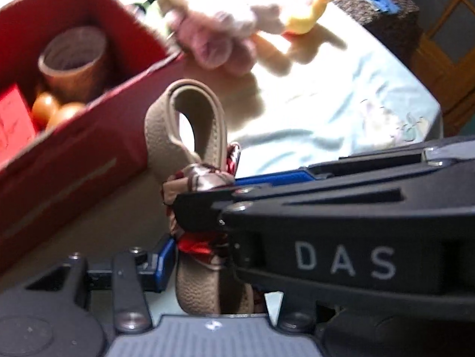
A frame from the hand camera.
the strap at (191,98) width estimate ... 4.3 centimeters
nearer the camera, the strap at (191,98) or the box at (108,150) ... the strap
